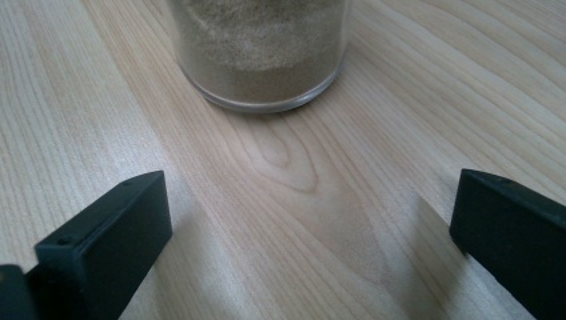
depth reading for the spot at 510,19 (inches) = 7.5
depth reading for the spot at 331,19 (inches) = 4.8
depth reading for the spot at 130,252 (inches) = 2.8
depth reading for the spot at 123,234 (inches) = 2.6
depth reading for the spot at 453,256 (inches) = 4.8
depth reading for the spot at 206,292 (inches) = 4.5
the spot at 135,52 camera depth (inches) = 6.8
